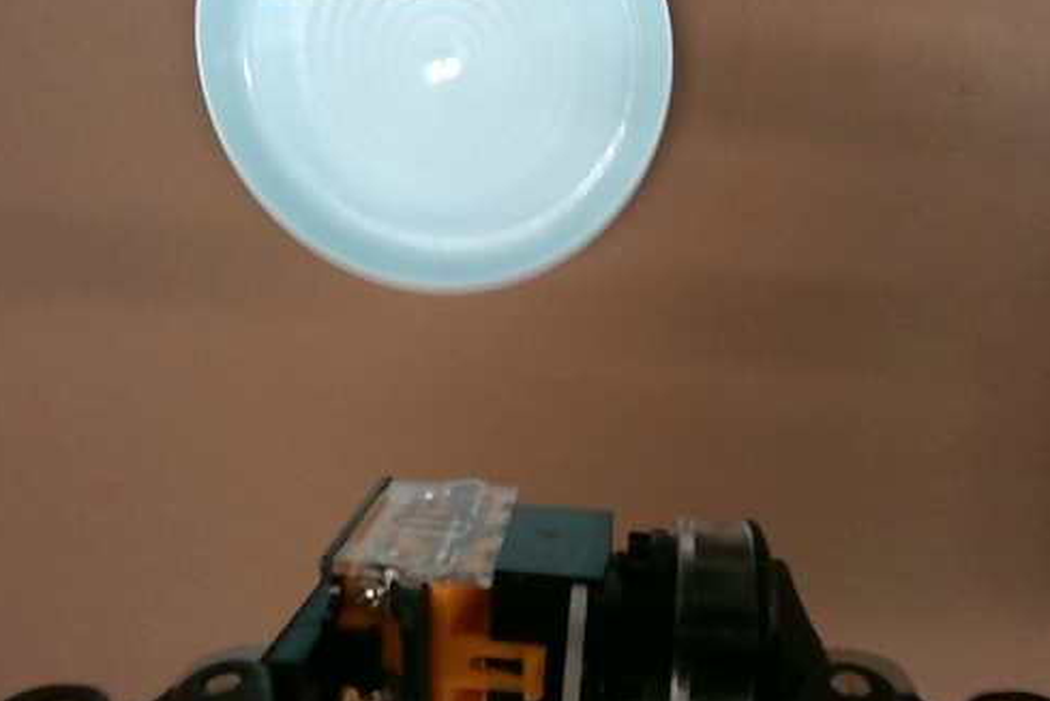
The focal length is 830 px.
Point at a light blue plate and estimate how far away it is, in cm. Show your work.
Pixel: (436, 24)
Opposite edges: (198, 41), (669, 41)
Apparent span = 669 - 198 = 471 px
Physical span ≈ 18.3 cm
Distance = focal length × physical span / apparent span = 830 × 18.3 / 471 = 32.2 cm
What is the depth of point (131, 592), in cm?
41.8
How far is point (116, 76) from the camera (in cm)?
33.8
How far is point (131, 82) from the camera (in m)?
0.339
